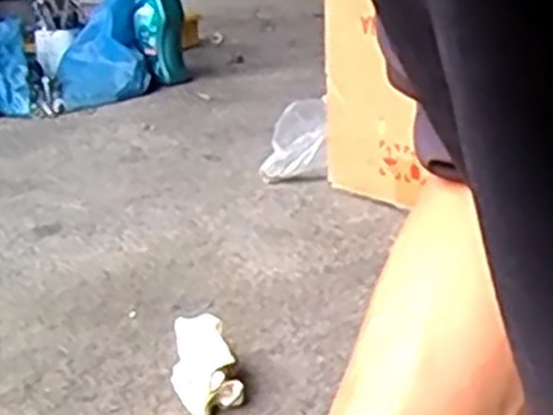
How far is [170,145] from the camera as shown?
139.1 cm

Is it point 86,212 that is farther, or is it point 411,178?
point 86,212

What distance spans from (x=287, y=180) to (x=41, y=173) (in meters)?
0.388

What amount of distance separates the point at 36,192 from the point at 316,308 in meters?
0.554

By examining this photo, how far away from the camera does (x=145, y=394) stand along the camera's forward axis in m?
0.683

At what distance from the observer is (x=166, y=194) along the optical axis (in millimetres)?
1166

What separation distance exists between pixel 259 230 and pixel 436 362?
28.70 inches

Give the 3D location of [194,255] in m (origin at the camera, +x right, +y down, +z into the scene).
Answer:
(-0.088, 0.051, 0.951)

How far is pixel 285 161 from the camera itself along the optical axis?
1171 millimetres

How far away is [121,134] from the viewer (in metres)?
1.461

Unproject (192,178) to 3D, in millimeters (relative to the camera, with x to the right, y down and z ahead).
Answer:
(-116, -40, 1226)

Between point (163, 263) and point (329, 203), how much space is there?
246mm

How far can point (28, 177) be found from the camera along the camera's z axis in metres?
1.276

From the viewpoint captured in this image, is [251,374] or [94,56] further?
[94,56]

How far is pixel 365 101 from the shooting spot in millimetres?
1037

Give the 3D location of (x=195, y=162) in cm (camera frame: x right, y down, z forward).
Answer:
(-11.9, -6.6, 129.8)

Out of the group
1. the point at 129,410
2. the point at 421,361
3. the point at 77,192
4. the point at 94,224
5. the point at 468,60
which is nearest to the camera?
the point at 468,60

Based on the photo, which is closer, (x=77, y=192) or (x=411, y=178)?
(x=411, y=178)

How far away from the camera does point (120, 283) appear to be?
0.901 metres

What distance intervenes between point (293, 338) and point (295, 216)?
12.34 inches

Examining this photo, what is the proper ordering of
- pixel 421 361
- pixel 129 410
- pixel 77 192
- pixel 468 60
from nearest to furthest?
pixel 468 60 → pixel 421 361 → pixel 129 410 → pixel 77 192

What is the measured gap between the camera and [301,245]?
0.965 meters

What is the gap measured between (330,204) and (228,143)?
360mm
